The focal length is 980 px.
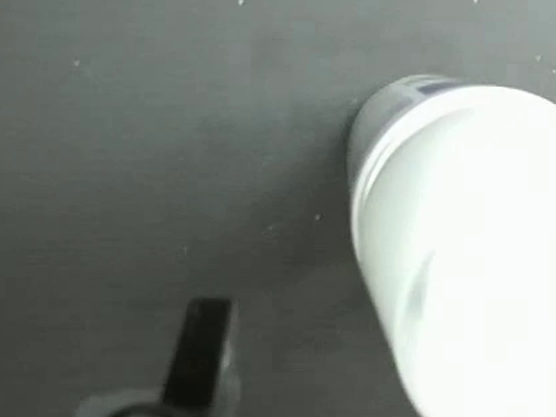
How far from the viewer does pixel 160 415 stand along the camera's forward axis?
11.4cm

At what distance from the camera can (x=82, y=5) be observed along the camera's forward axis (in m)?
0.38

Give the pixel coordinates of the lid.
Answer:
[540,303]

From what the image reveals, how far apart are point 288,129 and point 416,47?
0.193ft

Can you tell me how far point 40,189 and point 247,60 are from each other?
0.10 metres

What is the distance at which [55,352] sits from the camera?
0.40 metres

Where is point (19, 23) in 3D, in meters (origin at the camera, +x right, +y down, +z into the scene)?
(-0.099, -0.071, 0.383)

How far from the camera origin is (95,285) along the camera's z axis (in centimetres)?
39.8

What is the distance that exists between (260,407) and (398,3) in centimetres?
17.1

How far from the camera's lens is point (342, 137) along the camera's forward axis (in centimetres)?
38.3

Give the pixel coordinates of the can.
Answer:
(382, 124)

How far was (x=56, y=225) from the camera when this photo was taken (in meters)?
0.40

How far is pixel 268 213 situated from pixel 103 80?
0.08m

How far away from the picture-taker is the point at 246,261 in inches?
15.46

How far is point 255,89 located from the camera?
0.38 metres

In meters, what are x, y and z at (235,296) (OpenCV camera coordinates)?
(-0.017, 0.036, 0.395)
